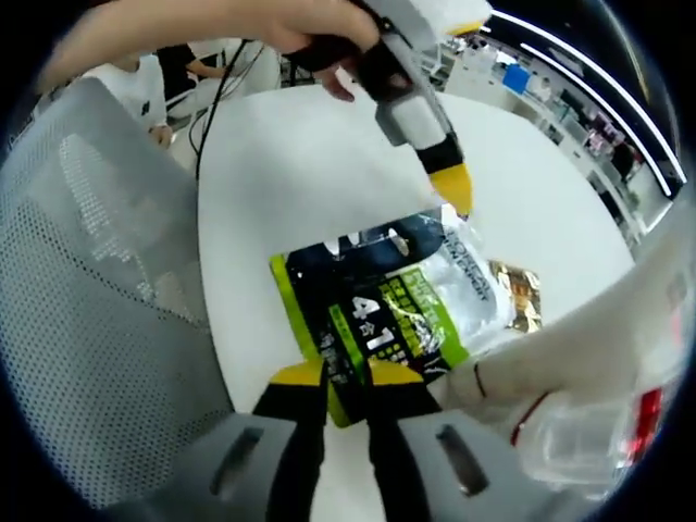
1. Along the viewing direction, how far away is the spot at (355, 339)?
around 12.9 cm
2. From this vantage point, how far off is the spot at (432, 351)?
around 12.8 cm
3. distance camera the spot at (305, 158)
around 21.0 cm
